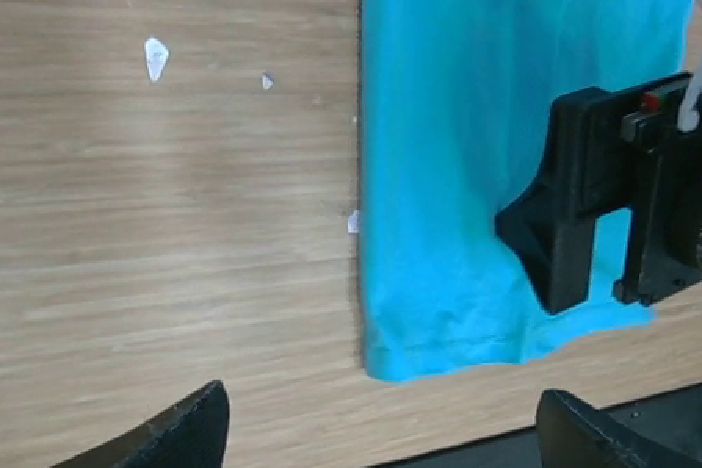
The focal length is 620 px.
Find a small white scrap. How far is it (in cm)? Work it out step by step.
Position in the image: (157, 54)
Opposite edges: (156, 38), (156, 82)
Size in the image = 82 - 38 = 44 px
True size: about 1.7 cm
Distance = focal length * true size / size in the image = 620 * 1.7 / 44 = 24.0 cm
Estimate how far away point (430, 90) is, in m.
0.306
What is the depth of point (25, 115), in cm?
24.1
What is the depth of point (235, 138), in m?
0.277
